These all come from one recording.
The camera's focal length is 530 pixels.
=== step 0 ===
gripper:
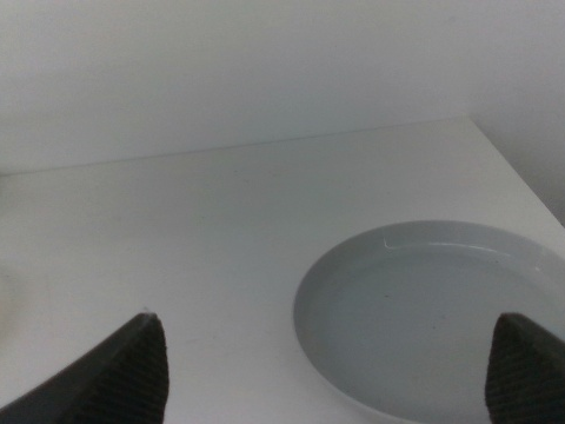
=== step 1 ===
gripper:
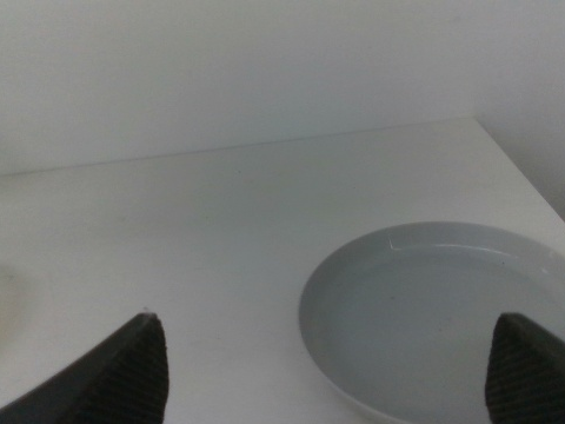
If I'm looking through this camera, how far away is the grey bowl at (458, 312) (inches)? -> 13.9in
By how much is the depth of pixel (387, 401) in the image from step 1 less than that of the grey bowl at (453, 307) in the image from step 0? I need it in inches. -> 2.3in
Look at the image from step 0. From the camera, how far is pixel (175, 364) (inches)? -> 13.6in
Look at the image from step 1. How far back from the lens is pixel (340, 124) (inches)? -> 24.5in
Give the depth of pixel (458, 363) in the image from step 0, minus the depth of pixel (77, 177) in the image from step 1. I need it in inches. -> -11.9in
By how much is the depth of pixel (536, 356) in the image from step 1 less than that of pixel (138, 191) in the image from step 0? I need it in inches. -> 18.7in
